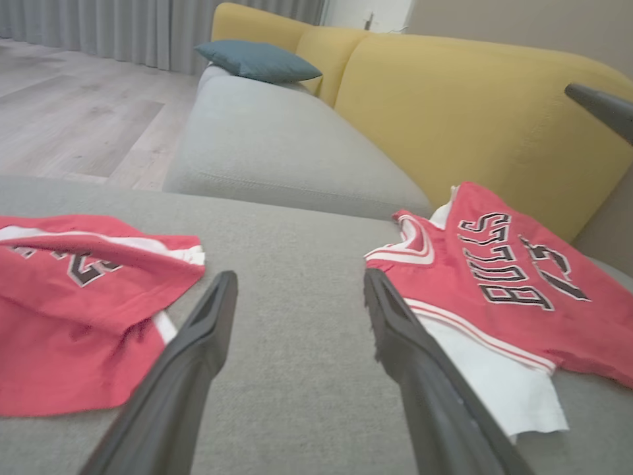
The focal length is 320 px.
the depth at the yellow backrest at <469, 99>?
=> It's about 72.8 centimetres away.
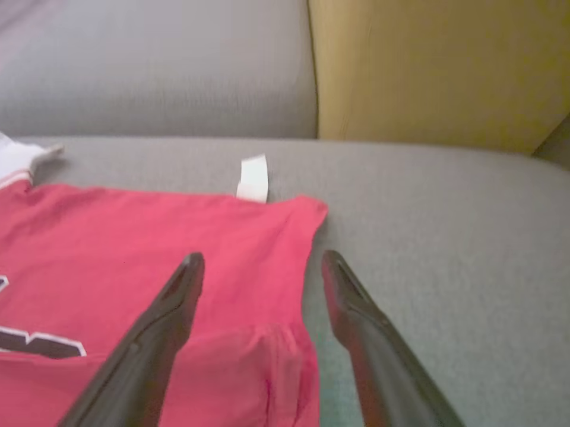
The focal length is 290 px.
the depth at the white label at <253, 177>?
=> It's about 26.6 centimetres away.
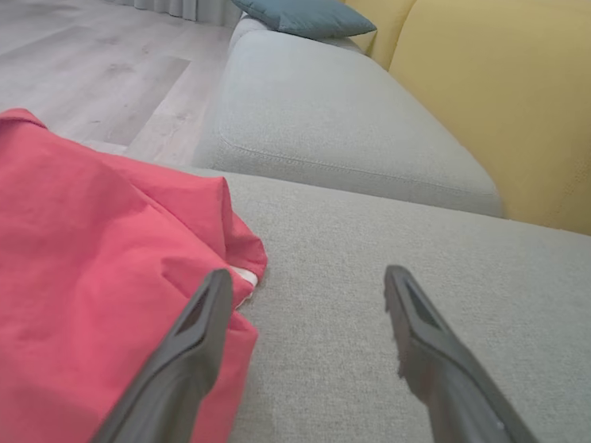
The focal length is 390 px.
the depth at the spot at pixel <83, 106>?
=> It's about 142.0 centimetres away.
